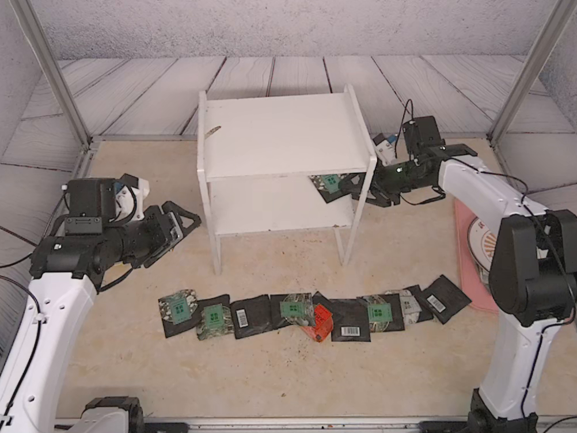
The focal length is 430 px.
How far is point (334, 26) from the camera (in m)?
1.023
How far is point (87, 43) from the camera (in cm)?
105.1
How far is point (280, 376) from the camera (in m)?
0.828
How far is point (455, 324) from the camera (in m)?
0.887
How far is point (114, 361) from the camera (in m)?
0.849
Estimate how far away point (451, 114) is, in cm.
122.6
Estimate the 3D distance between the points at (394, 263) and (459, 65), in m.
0.531
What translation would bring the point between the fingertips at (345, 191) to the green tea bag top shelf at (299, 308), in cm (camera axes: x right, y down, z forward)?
-10.1, 24.3, -3.0
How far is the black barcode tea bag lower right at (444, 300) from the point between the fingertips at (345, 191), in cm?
30.4
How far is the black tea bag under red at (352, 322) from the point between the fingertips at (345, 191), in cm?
26.9
